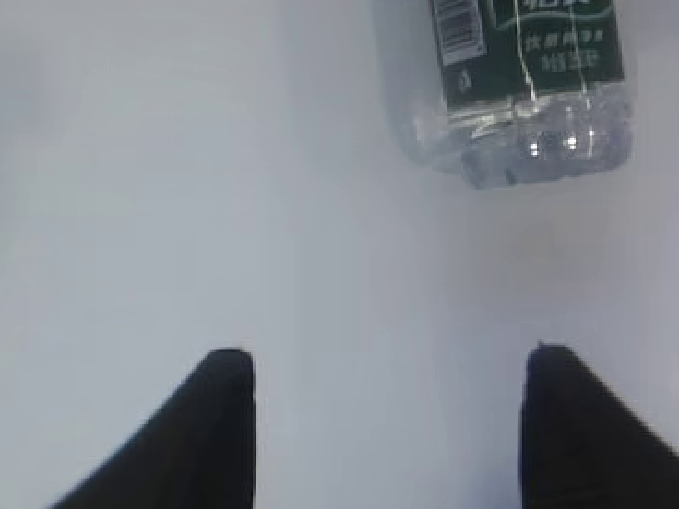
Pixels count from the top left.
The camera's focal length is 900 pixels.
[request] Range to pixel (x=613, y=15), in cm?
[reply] Around 27.9 cm.
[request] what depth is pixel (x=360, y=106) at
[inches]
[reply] It's 12.8 in away.
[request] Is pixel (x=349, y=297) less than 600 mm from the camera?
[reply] yes
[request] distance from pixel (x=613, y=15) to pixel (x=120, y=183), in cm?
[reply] Just about 17.7 cm.
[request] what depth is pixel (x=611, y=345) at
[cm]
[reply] Its depth is about 33.9 cm.
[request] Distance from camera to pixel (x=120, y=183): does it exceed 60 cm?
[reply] no
